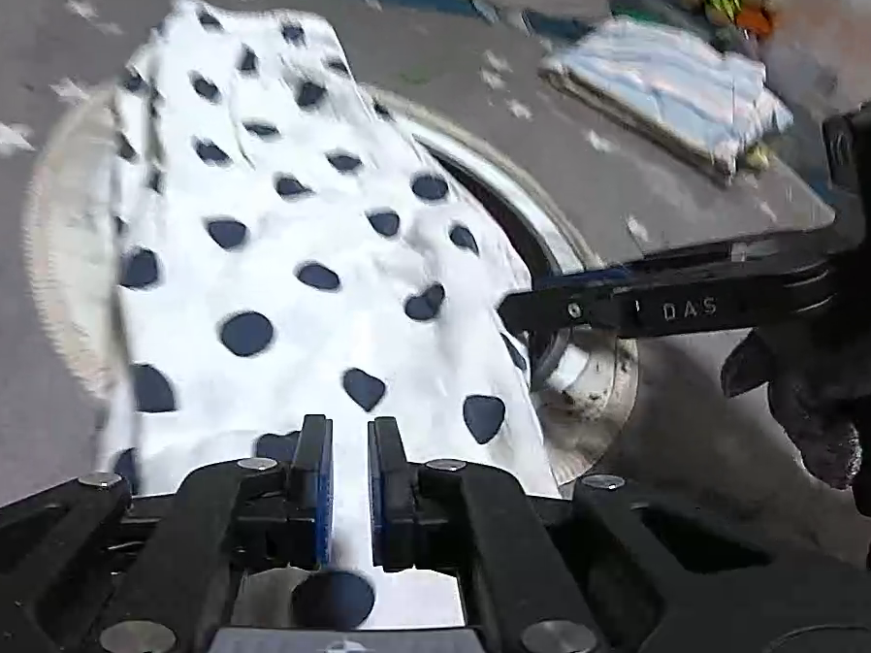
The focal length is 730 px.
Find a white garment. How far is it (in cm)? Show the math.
Location: (303, 265)
Opposite edges: (119, 306), (497, 320)
Span in pixels = √((497 - 119)² + (320 - 306)²) = 378 px
Actual span ≈ 15.2 cm
Distance from the camera = focal length · actual span / span in pixels = 730 · 15.2 / 378 = 29.4 cm
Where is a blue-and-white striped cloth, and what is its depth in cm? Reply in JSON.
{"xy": [701, 99], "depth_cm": 60.1}
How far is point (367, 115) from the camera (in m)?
0.424
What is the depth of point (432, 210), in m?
0.368
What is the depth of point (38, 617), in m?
0.060
